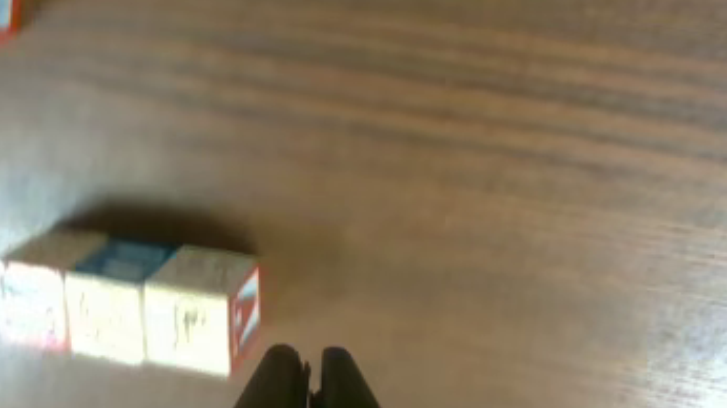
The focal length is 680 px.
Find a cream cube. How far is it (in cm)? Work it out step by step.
Position in the image: (200, 297)
Edges: (192, 368), (211, 252)
Size in the image = √((211 - 192)² + (368 - 252)²) = 118 px
Actual size ≈ 4.0 cm
Depth = focal length · actual size / size in the image = 680 · 4.0 / 118 = 23.1 cm
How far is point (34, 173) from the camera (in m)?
0.264
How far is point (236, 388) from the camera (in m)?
0.260
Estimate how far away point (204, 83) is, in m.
0.232
